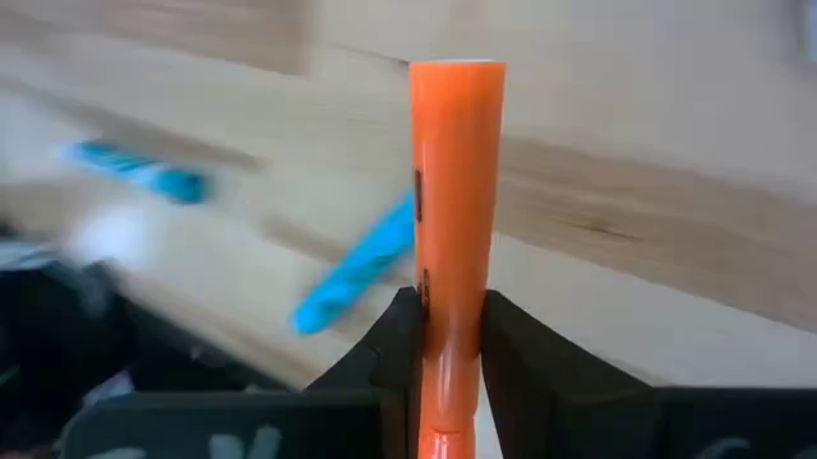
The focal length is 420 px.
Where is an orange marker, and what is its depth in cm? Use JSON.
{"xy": [455, 84], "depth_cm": 7.4}
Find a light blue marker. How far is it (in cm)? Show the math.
Pixel: (387, 242)
Edge pixels: (347, 254), (374, 281)
Span in the image = sqrt((374 - 347)^2 + (281 - 254)^2) = 38 px
True span: about 1.7 cm
Depth = focal length * true span / span in the image = 420 * 1.7 / 38 = 18.8 cm
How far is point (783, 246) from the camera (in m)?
0.124
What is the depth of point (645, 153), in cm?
13.3
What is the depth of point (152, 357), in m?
0.340
